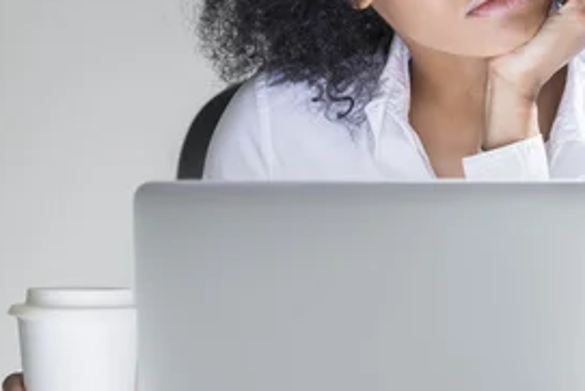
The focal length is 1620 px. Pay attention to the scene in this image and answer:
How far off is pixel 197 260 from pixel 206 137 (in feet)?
3.66

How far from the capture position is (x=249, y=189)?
1.07 m

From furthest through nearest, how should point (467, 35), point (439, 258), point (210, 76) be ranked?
point (210, 76) > point (467, 35) > point (439, 258)

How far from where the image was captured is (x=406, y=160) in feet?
7.56

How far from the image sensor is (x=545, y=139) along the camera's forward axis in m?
2.24

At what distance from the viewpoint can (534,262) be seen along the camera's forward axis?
1.05 m

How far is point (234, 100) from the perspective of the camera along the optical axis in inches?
90.3

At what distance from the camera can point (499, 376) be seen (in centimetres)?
105

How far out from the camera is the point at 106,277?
3872 millimetres

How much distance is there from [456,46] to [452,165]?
0.56 ft

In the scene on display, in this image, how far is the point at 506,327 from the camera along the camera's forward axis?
3.45 feet

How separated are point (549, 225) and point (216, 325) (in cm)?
23

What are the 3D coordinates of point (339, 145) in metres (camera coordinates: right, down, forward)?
(0.07, -0.07, 2.35)

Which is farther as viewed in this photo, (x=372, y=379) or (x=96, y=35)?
(x=96, y=35)

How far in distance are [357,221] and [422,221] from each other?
0.14 feet

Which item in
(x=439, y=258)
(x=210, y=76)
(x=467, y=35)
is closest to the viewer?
(x=439, y=258)

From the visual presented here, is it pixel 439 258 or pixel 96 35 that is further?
pixel 96 35

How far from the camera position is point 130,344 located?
1405mm

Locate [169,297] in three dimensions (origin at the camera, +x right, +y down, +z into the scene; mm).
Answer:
(-80, 66, 1068)

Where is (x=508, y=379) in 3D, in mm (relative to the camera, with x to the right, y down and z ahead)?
(140, 119, 1052)

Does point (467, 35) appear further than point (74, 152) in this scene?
No

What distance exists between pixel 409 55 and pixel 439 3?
156 mm

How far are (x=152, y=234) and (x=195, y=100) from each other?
284cm
